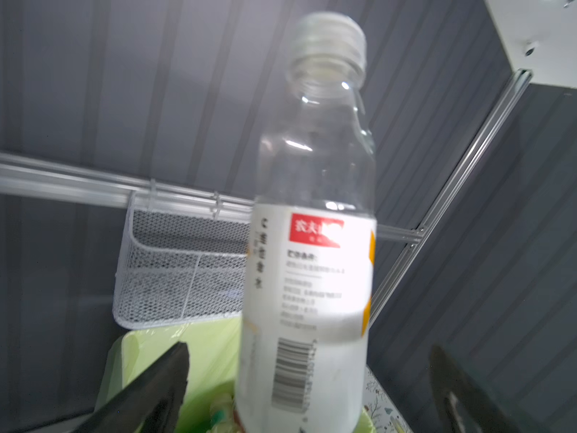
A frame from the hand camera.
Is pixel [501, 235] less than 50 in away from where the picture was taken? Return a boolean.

true

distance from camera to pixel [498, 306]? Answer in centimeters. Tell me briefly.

Pixel [498, 306] lies at roughly 58.7 cm from the camera.

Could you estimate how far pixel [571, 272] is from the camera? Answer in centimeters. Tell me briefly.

Pixel [571, 272] appears at a camera distance of 48.8 cm.

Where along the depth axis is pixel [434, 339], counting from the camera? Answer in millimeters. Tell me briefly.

The depth of pixel [434, 339] is 706 mm.

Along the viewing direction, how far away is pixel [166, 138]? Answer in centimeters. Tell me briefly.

The camera is separated from pixel [166, 138] by 32.9 cm.

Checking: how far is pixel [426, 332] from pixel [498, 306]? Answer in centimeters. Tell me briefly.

Taking depth into account, pixel [426, 332] and pixel [498, 306] are 21.5 cm apart.

